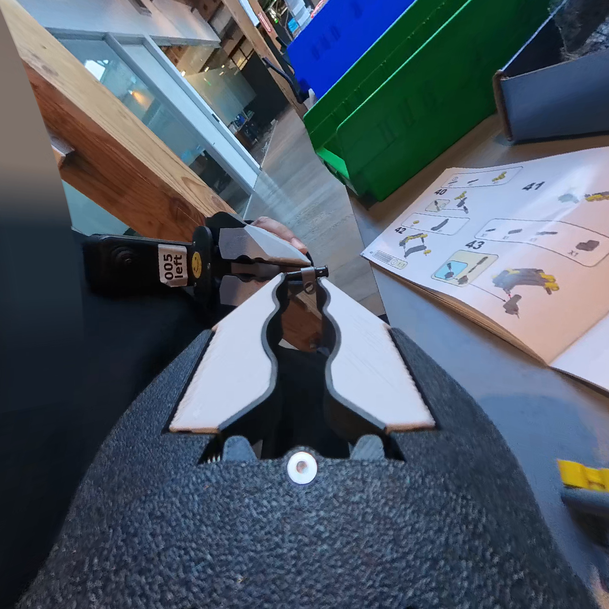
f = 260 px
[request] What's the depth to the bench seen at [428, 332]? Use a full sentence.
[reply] The bench seen at [428, 332] is at a depth of 18.5 centimetres.
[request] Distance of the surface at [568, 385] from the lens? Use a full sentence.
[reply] In this image, the depth of the surface at [568, 385] is roughly 12.4 centimetres.
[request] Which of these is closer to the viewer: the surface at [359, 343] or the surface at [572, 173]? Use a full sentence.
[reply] In the comparison between the surface at [359, 343] and the surface at [572, 173], the closer to the camera is the surface at [359, 343].
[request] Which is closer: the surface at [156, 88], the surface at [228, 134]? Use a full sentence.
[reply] Between the surface at [228, 134] and the surface at [156, 88], the nearer to the camera turns out to be the surface at [156, 88].
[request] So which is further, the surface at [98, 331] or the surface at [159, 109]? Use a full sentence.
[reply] Out of the surface at [98, 331] and the surface at [159, 109], the one further from the camera is the surface at [159, 109].
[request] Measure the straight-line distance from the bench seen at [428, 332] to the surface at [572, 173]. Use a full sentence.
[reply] The vector from the bench seen at [428, 332] to the surface at [572, 173] has a length of 13.0 centimetres.
